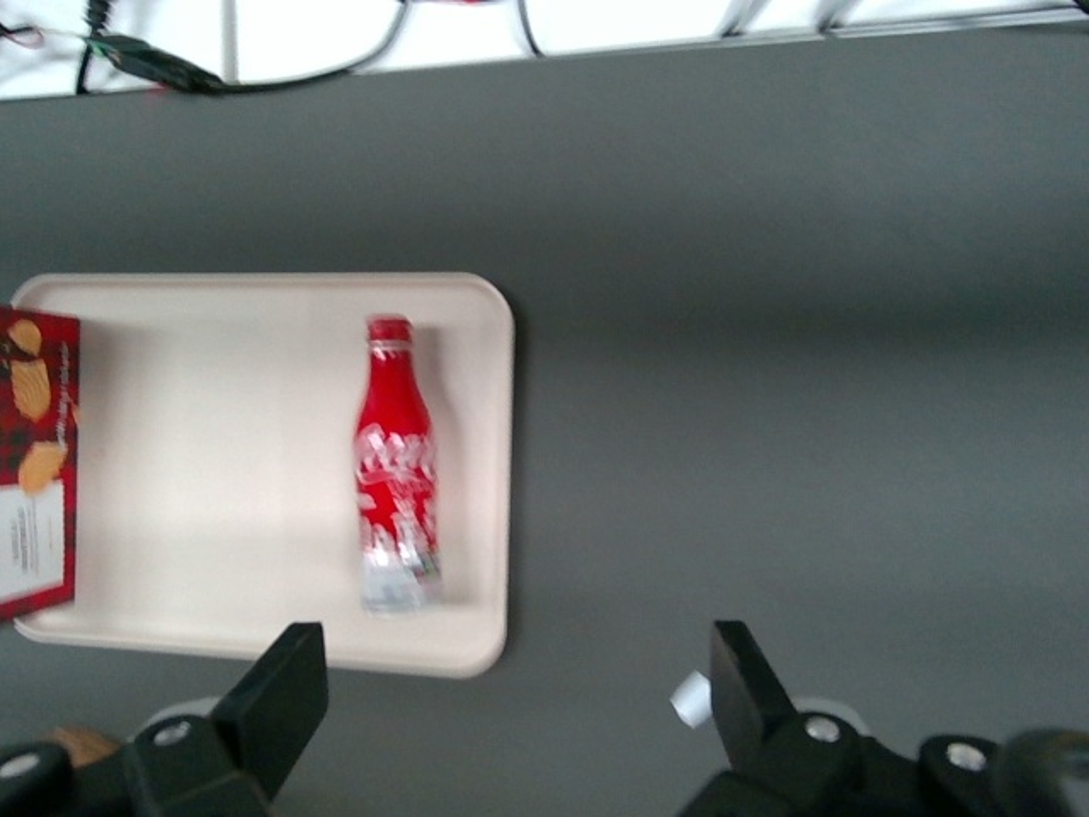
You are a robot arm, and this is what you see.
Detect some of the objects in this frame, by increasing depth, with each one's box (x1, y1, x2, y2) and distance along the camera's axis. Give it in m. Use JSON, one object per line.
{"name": "red bottle", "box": [354, 315, 441, 614], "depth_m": 0.421}
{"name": "red snack box", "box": [0, 306, 80, 620], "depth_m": 0.457}
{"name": "white tray", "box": [14, 274, 514, 677], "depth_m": 0.476}

